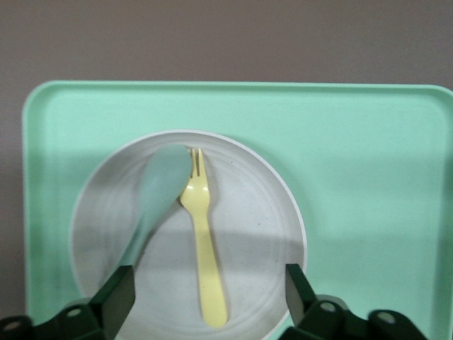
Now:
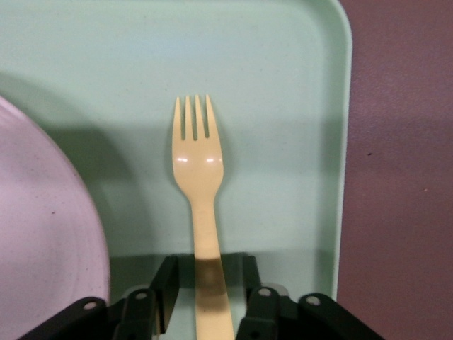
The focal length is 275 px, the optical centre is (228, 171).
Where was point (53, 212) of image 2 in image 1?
[264, 220]
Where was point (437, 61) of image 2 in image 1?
out of view
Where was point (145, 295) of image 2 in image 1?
on the gripper
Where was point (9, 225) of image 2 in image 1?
[238, 226]
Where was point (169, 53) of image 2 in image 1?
[346, 125]
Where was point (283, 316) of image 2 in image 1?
on the gripper
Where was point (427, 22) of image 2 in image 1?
out of view
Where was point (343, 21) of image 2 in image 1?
out of view
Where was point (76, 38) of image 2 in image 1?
[291, 116]
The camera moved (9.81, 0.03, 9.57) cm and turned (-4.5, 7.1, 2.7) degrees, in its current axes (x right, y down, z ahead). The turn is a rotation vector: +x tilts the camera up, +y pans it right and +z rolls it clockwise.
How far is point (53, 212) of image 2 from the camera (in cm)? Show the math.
Match in image 1: (264, 220)
Lens distortion: small
Corrected for the turn = (264, 220) rotated by (4.5, -7.1, -2.7) degrees = (231, 197)
Disparity in x = 231 − 53 = 178 px
Pixels from centre = 231 − 228 = 3 px
Depth = (focal length × move right − pixels from centre × move ahead) ÷ disparity = (275 × 9.81 − 3 × 9.57) ÷ 178 = (2697.75 − 28.71) ÷ 178 = 2669.04 ÷ 178 = 15.0 cm
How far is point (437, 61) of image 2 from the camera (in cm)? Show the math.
Match in image 1: out of view, so can't triangulate
Estimated depth ≈ 15.2 cm
